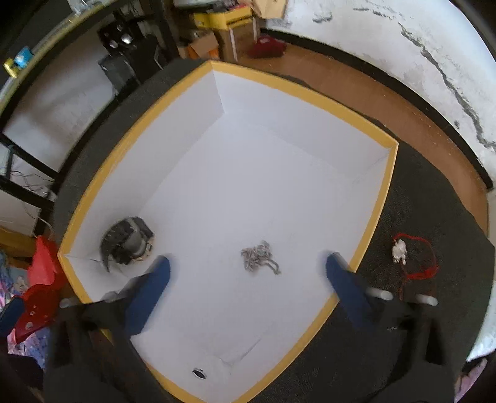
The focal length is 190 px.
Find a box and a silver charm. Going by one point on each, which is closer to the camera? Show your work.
Box: pixel (236, 41), depth ≈ 88.4 cm
Silver charm: pixel (255, 256), depth ≈ 22.2 cm
Depths: 22.2 < 88.4
Closer: silver charm
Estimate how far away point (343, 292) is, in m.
0.083
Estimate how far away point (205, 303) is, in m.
0.209
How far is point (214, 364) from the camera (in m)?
0.179
